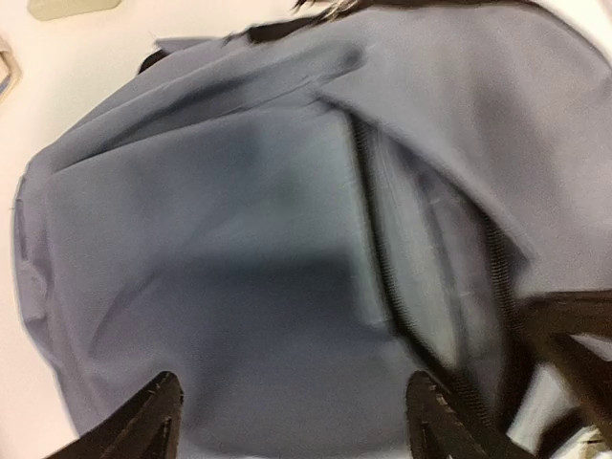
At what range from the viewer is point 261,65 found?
13.9cm

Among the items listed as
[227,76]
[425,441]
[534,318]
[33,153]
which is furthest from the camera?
[33,153]

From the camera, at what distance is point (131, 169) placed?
14.1cm

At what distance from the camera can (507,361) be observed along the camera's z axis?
0.387ft

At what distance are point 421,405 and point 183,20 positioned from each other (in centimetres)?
28.8

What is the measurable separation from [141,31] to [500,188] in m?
0.282

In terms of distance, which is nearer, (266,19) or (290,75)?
(290,75)

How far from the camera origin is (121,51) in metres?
0.214

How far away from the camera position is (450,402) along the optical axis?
7.1 centimetres

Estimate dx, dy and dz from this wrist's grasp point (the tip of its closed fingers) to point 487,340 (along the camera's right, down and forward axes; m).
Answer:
(0.084, 0.001, 0.029)

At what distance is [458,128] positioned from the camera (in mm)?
152

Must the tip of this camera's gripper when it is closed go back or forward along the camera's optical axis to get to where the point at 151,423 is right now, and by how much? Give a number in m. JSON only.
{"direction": "back", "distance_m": 0.025}

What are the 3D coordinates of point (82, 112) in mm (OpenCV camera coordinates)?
(-172, -89, 211)

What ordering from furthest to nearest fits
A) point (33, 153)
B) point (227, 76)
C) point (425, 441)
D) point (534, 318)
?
point (33, 153), point (227, 76), point (534, 318), point (425, 441)

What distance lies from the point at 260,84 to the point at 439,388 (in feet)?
0.456

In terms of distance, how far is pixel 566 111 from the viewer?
147 millimetres

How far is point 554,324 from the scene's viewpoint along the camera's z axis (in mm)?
96

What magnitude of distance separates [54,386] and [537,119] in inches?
16.06

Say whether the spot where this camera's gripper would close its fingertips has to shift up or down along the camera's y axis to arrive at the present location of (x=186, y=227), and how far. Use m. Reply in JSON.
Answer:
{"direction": "up", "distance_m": 0.050}

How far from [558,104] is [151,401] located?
245 millimetres

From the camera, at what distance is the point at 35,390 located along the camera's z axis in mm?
199

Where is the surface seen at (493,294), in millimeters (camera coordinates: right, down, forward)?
(88, 31, 125)

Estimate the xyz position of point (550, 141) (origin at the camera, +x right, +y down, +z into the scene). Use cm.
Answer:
(15.0, -4.9, 14.9)

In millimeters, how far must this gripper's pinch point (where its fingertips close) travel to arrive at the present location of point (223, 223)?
79

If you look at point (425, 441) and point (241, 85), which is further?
point (241, 85)

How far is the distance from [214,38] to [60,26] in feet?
0.544

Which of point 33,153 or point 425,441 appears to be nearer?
point 425,441
